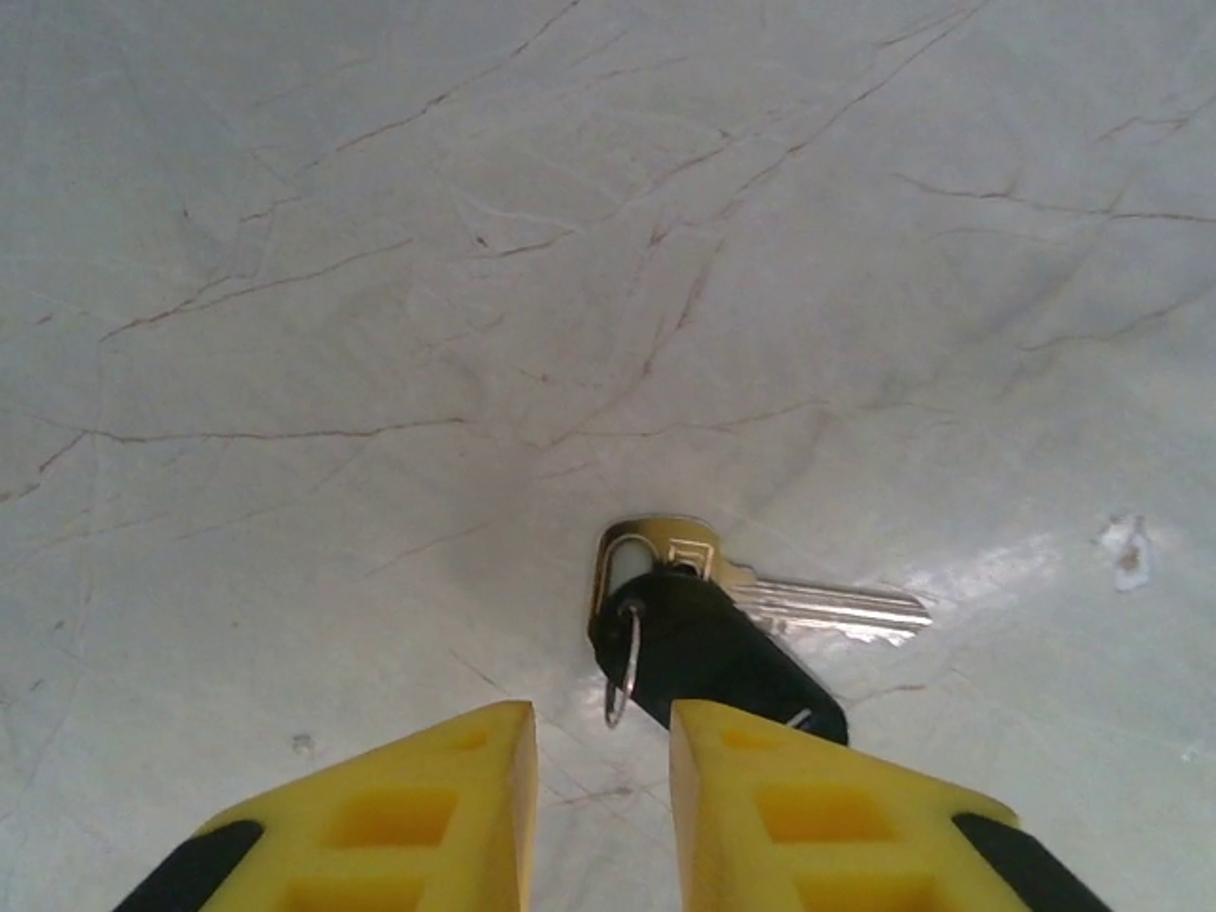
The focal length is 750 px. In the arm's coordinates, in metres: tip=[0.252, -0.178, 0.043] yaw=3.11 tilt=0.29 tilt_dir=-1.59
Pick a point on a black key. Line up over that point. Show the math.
Black key: pixel (703, 650)
Spot straight below the gripper: (602, 663)
Gap right in the picture ≈ 0.016 m
Gap up in the picture ≈ 0.002 m
Picture right, in the arm's axes = (cos(yaw), sin(yaw)) = (cos(3.11), sin(3.11)) = (-1.000, 0.032)
Picture up, in the arm's axes = (-sin(yaw), cos(yaw)) = (-0.032, -1.000)
Move = gap right × picture right + gap up × picture up = 0.016 × (-1.000, 0.032) + 0.002 × (-0.032, -1.000) = (-0.016, -0.001) m
Target = tip + move = (0.252, -0.178) + (-0.016, -0.001) = (0.236, -0.179) m
Length of the move = √((-0.016)² + (-0.001)²) = 0.016 m
Already lined up (within 0.02 m)? 0.016 < 0.02, so yes
